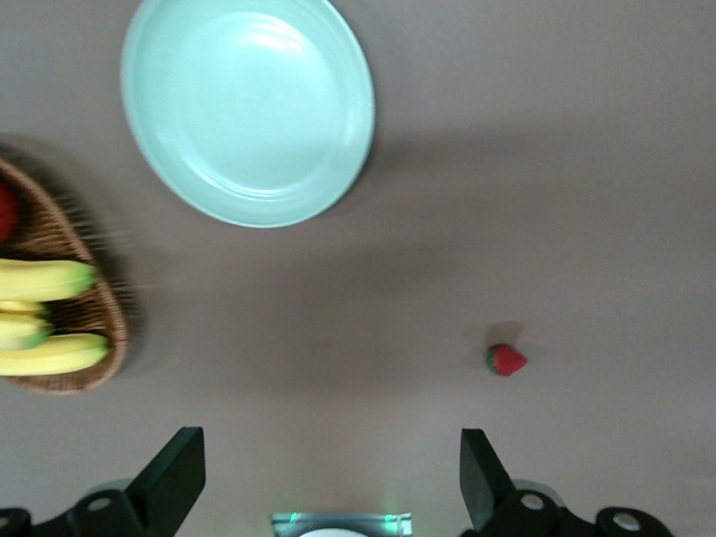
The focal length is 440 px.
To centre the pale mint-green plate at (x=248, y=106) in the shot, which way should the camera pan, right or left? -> left
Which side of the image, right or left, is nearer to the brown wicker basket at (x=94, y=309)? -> left
